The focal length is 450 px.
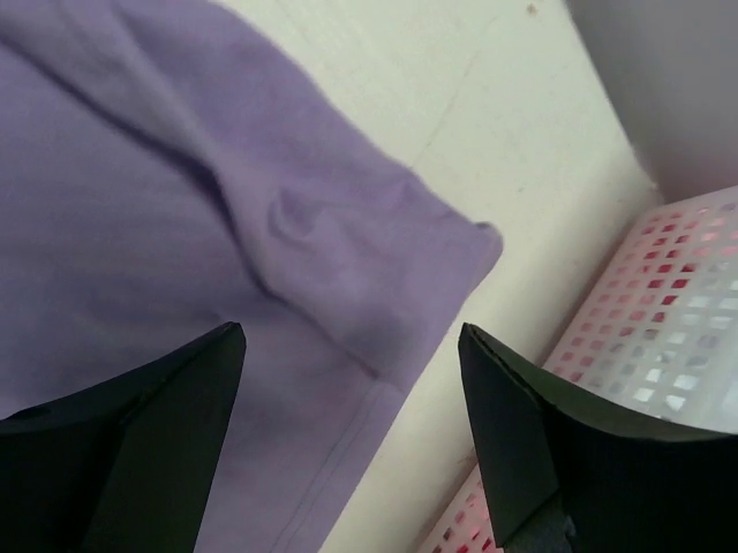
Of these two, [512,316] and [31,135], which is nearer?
[31,135]

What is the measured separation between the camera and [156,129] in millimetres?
154

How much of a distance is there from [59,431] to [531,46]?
255mm

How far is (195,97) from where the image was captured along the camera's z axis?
15.7 cm

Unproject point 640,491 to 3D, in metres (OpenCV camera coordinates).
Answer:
(0.033, 0.025, 0.054)

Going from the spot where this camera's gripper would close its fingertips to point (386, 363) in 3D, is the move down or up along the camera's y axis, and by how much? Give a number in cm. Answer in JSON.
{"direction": "down", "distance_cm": 2.2}

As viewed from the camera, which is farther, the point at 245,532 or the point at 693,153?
the point at 693,153

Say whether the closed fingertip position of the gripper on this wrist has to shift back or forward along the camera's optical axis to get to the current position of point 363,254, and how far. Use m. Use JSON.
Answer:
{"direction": "forward", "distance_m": 0.052}

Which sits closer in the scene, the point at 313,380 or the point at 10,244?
the point at 10,244

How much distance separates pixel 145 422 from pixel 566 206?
0.246 meters

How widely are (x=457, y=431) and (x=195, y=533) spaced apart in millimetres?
167

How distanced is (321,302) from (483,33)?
15.0 centimetres

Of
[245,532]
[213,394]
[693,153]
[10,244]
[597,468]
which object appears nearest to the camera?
[597,468]

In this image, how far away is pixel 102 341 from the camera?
158mm

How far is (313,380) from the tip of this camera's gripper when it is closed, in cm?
6.1

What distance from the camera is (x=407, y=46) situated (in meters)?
0.197

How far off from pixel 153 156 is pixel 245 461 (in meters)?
0.128

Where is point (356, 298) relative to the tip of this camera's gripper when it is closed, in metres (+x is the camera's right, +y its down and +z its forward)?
(0.001, -0.010, 0.055)

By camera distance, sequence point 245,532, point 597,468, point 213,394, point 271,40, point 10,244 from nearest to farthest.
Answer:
point 597,468 → point 213,394 → point 10,244 → point 271,40 → point 245,532

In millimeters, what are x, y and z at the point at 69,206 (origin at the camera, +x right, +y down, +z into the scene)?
(-98, -25, 146)

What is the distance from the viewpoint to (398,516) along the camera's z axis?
23.9 centimetres

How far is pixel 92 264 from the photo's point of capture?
15.2 cm

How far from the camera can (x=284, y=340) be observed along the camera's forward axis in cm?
19.1

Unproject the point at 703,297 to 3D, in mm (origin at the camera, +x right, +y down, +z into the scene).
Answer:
(159, 7, 213)

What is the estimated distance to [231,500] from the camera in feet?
0.631

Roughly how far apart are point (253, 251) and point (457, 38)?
0.137 m

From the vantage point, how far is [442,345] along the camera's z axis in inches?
9.17
